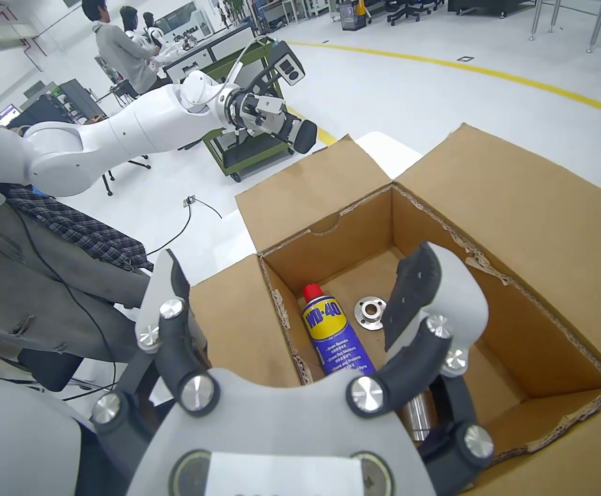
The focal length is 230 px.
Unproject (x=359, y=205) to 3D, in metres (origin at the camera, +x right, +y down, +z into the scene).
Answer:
(0.102, -0.055, 0.332)

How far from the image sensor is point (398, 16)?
304.1cm

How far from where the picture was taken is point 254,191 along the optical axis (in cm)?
38.7

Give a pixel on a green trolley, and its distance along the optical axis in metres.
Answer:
(253, 159), 1.688 metres

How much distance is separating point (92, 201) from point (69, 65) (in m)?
3.332

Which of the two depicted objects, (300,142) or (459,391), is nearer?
(459,391)

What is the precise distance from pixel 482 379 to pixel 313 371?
233 mm

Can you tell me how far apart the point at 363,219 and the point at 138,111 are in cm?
42.9

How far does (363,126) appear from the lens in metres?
1.814

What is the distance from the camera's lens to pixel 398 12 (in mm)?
3030

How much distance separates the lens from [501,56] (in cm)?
182.1

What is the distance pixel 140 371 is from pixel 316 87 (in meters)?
3.132

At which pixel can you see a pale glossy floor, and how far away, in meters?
[422, 118], 1.650 meters

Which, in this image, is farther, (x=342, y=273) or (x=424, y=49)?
(x=424, y=49)

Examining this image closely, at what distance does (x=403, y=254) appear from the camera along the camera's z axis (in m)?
0.414

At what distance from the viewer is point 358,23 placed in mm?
3304

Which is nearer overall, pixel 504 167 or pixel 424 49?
pixel 504 167

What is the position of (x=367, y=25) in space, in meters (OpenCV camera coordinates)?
(1.278, -3.562, 3.393)

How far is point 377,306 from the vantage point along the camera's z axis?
0.373m
